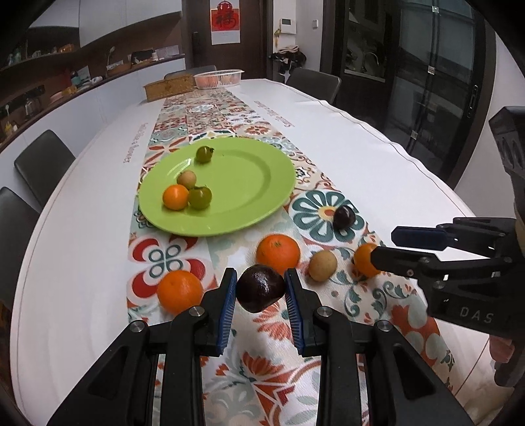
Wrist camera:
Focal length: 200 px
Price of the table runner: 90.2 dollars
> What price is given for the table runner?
The table runner is priced at 90.2 dollars.
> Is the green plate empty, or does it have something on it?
The green plate has several fruits on it.
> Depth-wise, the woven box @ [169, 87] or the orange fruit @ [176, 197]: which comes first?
the orange fruit
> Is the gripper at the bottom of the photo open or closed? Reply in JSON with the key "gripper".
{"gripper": "closed"}
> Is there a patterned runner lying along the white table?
Yes, a patterned runner lies along the table.
